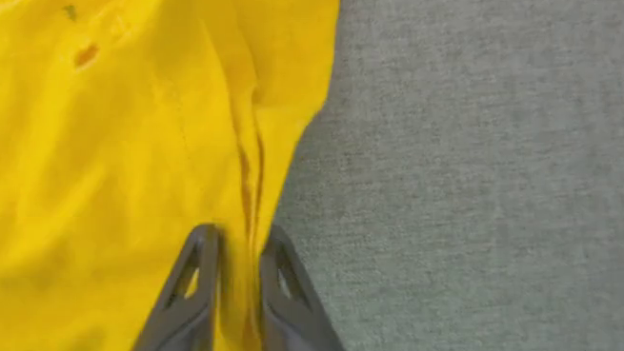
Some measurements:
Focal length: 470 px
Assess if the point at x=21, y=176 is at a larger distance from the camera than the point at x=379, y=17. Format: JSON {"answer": false}
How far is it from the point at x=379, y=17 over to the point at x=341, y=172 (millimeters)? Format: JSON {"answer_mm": 44}
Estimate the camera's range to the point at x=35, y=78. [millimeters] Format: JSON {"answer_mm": 118}
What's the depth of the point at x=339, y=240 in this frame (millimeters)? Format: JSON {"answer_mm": 125}
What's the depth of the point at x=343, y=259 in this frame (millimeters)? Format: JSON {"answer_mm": 125}
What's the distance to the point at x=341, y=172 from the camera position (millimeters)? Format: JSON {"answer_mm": 128}
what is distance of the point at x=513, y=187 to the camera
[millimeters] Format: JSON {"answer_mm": 131}
